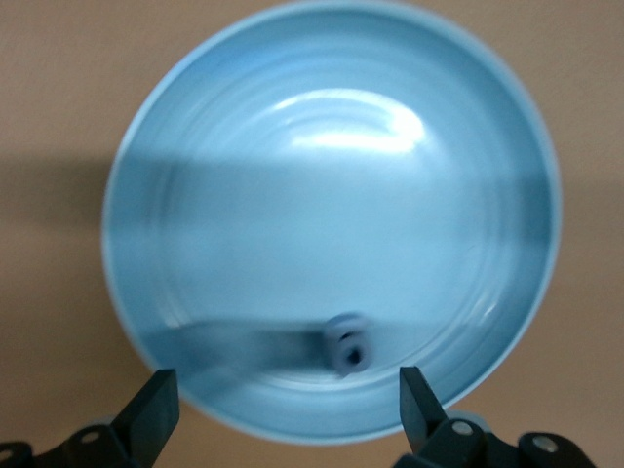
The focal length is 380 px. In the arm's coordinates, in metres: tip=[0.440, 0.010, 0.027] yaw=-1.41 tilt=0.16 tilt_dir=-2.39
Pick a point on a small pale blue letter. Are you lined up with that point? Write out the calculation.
Small pale blue letter: pixel (345, 346)
Going straight down, the gripper lands at: (287, 338)
Gap right in the image: about 0.029 m
Gap up in the image: about -0.003 m
Image right, in the arm's axes = (cos(yaw), sin(yaw)) = (cos(-1.41), sin(-1.41)) = (0.160, -0.987)
Image up, in the arm's axes = (-sin(yaw), cos(yaw)) = (0.987, 0.160)
Move = gap right * image right + gap up * image up = 0.029 * (0.160, -0.987) + (-0.003) * (0.987, 0.160) = (0.002, -0.029) m
New position = tip + move = (0.440, 0.010) + (0.002, -0.029) = (0.442, -0.019) m
Distance to move = sqrt(0.002^2 + (-0.029)^2) = 0.029 m
Lined up (within 0.02 m)? 0.029 >= 0.02, so no
